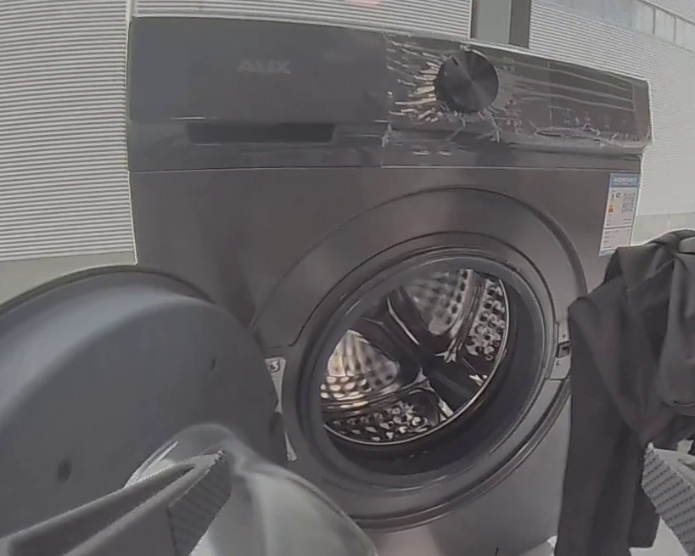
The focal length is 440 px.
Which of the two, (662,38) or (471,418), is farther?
(662,38)

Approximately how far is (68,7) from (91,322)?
99.6cm

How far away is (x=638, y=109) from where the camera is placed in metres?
0.45

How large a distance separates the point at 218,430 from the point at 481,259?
31.3 centimetres

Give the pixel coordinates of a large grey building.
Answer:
(19, 9)

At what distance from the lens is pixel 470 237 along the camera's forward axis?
45.3 centimetres

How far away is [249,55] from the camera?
0.33 meters

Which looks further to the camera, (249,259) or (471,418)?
(471,418)

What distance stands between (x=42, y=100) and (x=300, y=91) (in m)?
0.82

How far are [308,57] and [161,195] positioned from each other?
163mm

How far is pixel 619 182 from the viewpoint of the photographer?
1.578ft

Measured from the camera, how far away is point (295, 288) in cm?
41.3

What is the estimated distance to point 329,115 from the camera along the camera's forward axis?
35.0cm

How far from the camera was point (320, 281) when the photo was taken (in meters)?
0.42

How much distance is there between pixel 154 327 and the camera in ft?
0.64

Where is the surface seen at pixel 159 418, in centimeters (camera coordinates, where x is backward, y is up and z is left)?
(-20.3, -6.7, 9.0)

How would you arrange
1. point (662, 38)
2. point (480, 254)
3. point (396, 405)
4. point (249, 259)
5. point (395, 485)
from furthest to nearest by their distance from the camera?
point (662, 38) > point (396, 405) > point (395, 485) > point (480, 254) > point (249, 259)

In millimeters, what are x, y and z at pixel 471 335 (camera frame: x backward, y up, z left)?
(-854, -118, -244)
